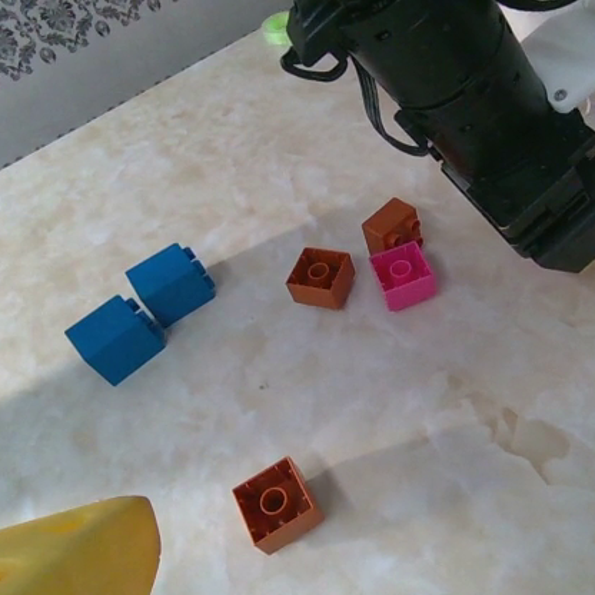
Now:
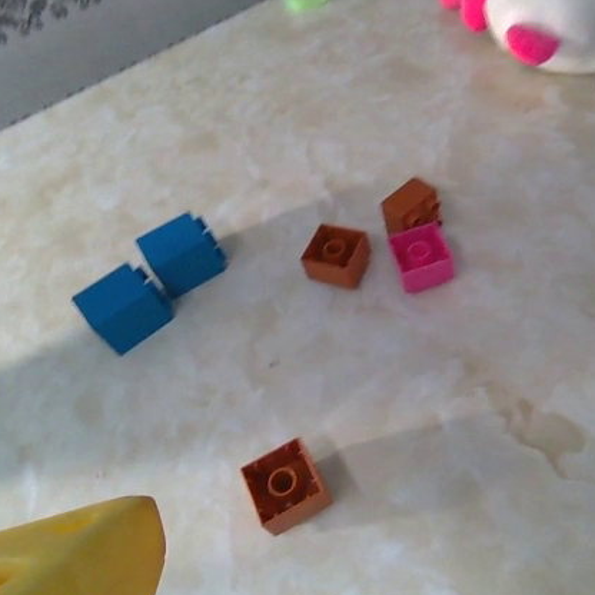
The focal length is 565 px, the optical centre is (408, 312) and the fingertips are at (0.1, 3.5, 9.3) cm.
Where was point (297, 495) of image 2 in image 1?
[288, 513]
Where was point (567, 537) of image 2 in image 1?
[555, 541]
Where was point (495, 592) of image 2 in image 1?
out of view
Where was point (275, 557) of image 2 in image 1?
[269, 575]
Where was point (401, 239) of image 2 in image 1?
[383, 258]
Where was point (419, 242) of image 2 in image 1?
[401, 260]
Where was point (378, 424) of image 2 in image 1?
[367, 440]
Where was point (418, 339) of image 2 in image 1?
[403, 355]
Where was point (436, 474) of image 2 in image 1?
[425, 486]
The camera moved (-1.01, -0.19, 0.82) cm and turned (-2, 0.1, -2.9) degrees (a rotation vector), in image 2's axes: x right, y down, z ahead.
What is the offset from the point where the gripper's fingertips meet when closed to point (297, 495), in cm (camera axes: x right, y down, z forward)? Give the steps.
In image 1: (288, 513)
Lens distortion: small
Without the rotation = (288, 513) rotated by (2, -0.1, 2.9) degrees = (279, 485)
Parallax in x = 279 - 297 = -18 px
Pixels from centre = 279 - 408 = -129 px
Depth = (focal length * move right - pixels from centre * move ahead) / parallax = (565 * (-1.01) - (-129) * 0.82) / (-18) = (-570.65 - (-105.78)) / (-18) = -464.87 / (-18) = 25.8 cm
Right of the camera = (x - centre x) * depth / focal length = (297 - 408) * 25.8 / 565 = -5.1 cm
Down from the camera = (y - centre y) * depth / focal length = (495 - 312) * 25.8 / 565 = 8.4 cm
From the fingertips = (right, down, depth) - fingertips = (-5.1, 8.4, 25.8) - (0.1, 3.5, 9.3) = (-5.2, 4.9, 16.5) cm
Between the fingers? no
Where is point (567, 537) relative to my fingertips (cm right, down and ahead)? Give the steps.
In image 1: (555, 541)
Lens distortion: small
Without the rotation = (555, 541) rotated by (2, -0.1, 2.9) degrees = (541, 525)
Parallax in x = 541 - 567 = -26 px
Pixels from centre = 541 - 408 = 133 px
Depth = (focal length * move right - pixels from centre * move ahead) / parallax = (565 * (-1.01) - 133 * 0.82) / (-26) = (-570.65 - 109.06) / (-26) = -679.71 / (-26) = 26.1 cm
Right of the camera = (x - centre x) * depth / focal length = (567 - 408) * 26.1 / 565 = 7.3 cm
Down from the camera = (y - centre y) * depth / focal length = (537 - 312) * 26.1 / 565 = 10.4 cm
From the fingertips = (right, down, depth) - fingertips = (7.3, 10.4, 26.1) - (0.1, 3.5, 9.3) = (7.2, 6.9, 16.8) cm
Between the fingers? no
